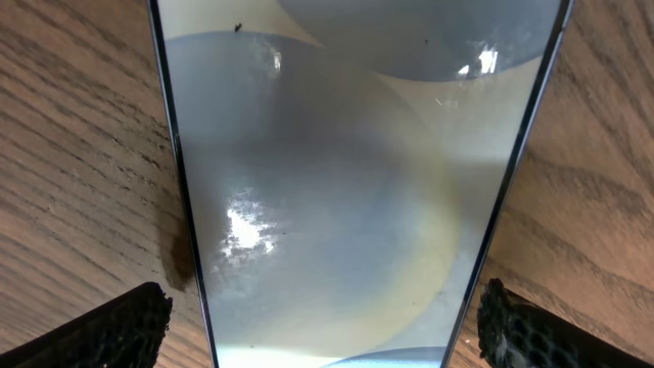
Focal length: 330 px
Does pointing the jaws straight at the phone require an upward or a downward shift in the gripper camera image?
up
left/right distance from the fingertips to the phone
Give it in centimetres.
right 0.5
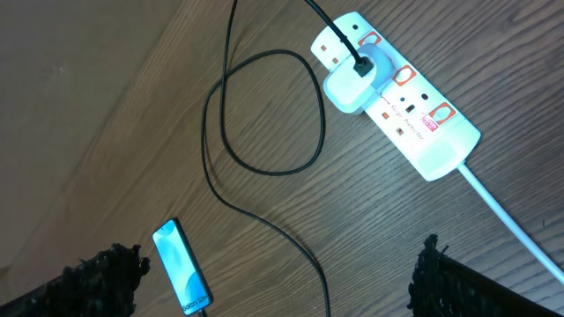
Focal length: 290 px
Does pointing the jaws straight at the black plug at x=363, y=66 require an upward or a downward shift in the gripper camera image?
up
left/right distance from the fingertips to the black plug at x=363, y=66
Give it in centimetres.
right 7.9
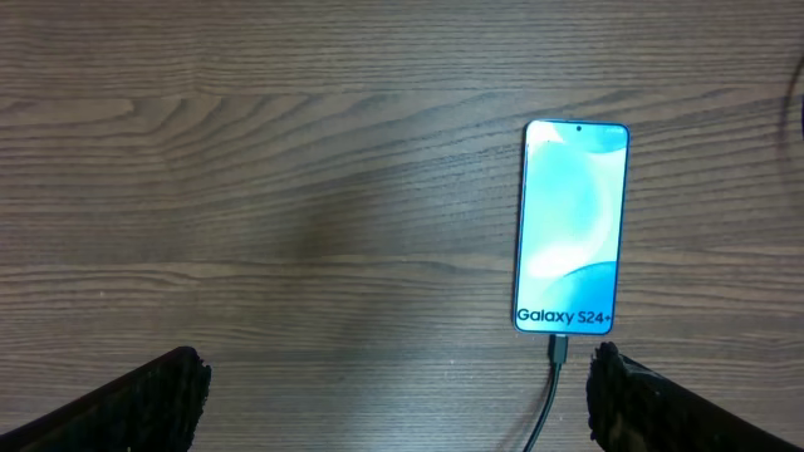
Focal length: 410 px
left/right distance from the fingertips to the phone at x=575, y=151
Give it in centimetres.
right 12.6
